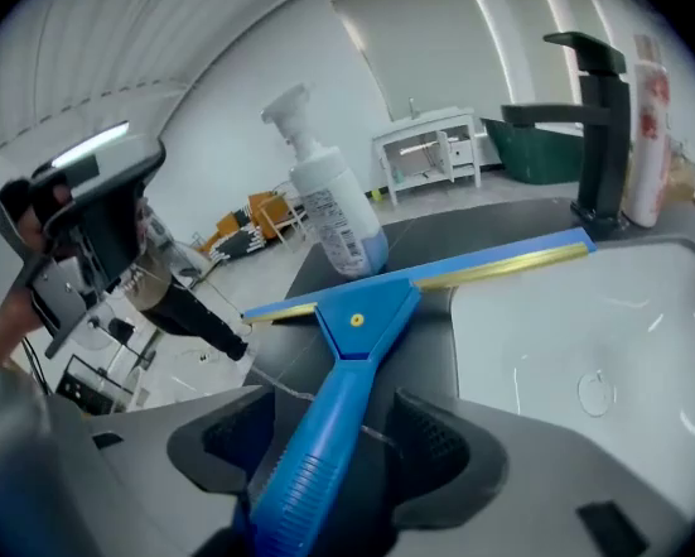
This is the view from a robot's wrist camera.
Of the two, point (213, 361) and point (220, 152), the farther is point (220, 152).
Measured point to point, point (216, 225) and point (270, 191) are 155 cm apart.
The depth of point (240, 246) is 312 cm.
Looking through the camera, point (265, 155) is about 261 cm away.
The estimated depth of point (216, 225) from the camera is 343 cm.
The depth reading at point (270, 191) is 296 cm.
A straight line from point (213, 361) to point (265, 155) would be 300 cm long.
